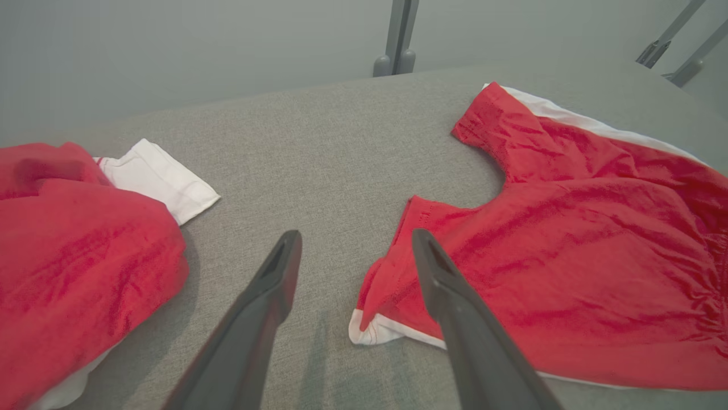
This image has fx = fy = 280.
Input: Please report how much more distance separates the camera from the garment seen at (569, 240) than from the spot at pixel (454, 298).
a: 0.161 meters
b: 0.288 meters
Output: a
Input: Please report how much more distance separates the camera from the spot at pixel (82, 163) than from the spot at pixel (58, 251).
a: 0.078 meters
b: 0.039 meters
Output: a
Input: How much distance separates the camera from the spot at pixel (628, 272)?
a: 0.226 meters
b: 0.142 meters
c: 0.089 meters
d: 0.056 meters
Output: a
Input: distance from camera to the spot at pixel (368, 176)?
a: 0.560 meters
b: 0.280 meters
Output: b
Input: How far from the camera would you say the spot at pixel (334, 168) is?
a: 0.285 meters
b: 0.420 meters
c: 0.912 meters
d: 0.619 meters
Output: a
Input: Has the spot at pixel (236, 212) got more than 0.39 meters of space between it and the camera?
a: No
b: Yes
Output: a
